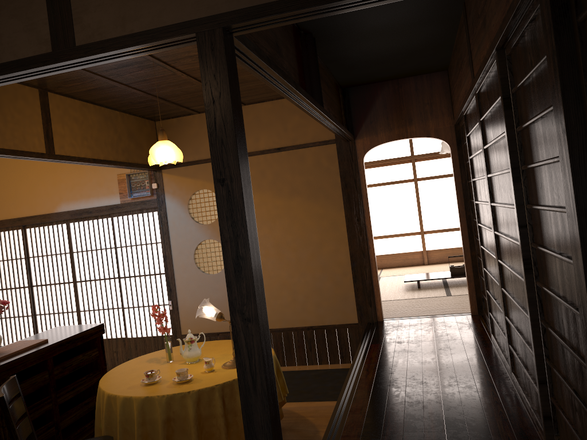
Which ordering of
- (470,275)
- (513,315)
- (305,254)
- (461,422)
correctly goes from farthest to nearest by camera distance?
(305,254)
(470,275)
(513,315)
(461,422)

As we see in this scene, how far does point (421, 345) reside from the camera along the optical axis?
450 centimetres

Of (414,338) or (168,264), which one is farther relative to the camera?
(168,264)

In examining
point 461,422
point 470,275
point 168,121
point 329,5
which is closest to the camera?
point 329,5

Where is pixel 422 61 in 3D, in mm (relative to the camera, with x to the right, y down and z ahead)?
(1236, -1375, 4859)

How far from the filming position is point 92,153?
15.9 feet

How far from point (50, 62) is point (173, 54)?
1959 millimetres

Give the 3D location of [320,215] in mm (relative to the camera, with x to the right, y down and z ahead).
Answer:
(298, 110, 5686)

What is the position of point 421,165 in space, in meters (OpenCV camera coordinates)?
(3.44, -1.06, 13.63)

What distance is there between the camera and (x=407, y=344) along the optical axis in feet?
15.0

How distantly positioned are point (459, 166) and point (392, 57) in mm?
1457

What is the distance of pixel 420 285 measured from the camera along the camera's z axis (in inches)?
292

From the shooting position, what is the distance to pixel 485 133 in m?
3.38

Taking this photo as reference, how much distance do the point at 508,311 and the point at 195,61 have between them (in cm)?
297

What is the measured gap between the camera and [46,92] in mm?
4342

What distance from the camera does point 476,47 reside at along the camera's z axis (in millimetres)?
3197

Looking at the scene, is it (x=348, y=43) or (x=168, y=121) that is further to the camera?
(x=168, y=121)

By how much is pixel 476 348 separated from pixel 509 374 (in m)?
0.69

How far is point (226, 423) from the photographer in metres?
3.28

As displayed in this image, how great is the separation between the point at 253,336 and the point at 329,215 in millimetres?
3925

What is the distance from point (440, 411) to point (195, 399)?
1529 millimetres

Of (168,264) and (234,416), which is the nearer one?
(234,416)

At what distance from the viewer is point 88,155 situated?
481 cm
